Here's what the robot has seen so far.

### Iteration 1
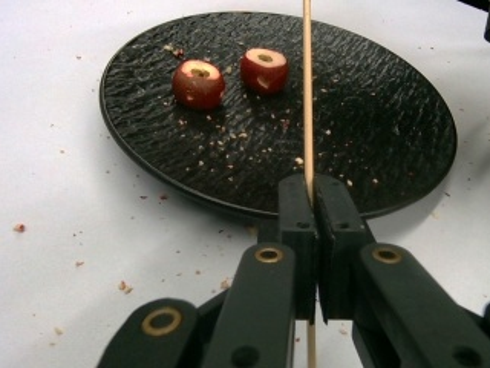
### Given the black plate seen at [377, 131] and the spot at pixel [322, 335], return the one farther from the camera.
the black plate seen at [377, 131]


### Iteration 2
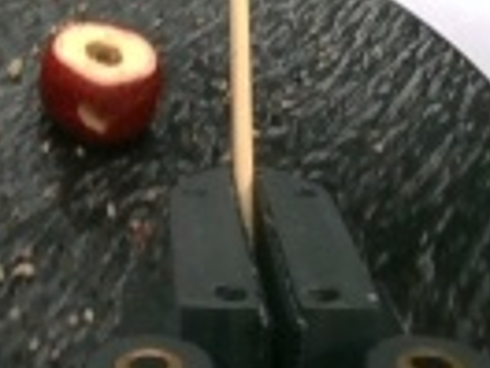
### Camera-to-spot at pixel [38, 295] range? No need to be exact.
17 cm

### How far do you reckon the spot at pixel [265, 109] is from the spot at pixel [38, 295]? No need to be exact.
9 cm

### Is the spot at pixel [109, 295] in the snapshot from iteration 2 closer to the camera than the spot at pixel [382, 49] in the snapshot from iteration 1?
yes

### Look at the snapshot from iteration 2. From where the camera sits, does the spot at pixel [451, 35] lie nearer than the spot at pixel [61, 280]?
no

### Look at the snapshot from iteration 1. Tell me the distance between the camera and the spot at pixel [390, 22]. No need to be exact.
35 cm

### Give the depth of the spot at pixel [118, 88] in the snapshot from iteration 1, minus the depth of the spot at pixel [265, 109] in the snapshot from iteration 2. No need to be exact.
-4 cm

